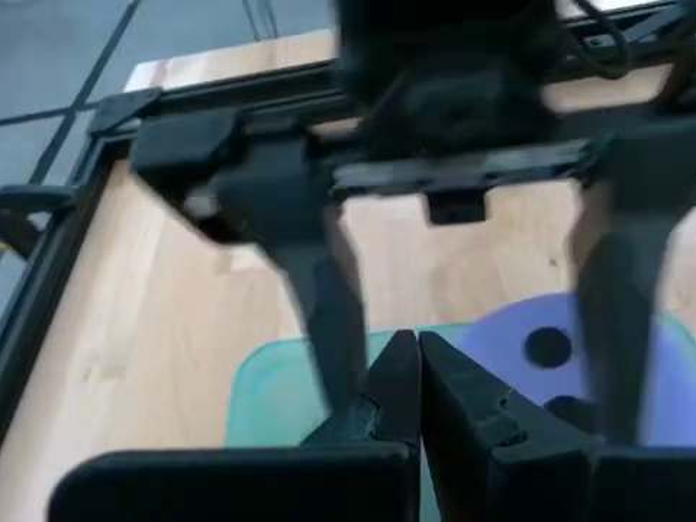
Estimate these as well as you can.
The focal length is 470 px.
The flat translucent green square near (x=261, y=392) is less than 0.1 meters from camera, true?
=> No.
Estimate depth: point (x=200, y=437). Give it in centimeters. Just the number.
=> 25.0
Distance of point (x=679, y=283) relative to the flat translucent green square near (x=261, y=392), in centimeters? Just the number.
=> 23.3
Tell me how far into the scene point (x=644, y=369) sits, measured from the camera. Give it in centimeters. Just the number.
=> 10.1
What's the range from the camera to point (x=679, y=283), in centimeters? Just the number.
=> 25.2
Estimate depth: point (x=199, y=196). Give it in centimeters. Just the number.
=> 14.1
